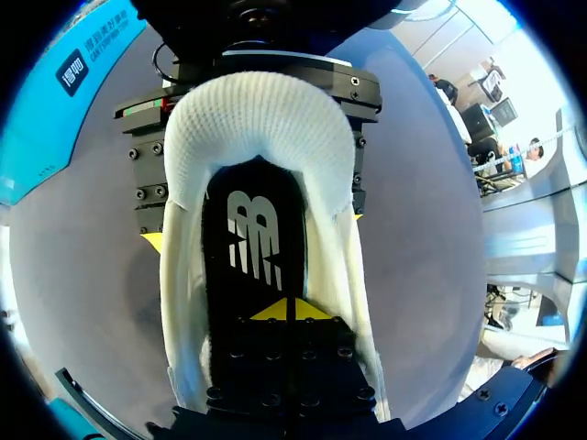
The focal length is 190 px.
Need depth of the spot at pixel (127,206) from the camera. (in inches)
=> 4.7 inches.
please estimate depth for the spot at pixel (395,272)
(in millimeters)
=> 167 millimeters.
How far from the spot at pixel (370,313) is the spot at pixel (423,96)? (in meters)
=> 0.371 meters.
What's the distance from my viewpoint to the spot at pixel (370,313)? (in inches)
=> 6.1 inches.
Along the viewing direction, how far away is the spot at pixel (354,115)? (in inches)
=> 3.0 inches.
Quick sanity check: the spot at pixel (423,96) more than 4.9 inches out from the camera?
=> Yes.
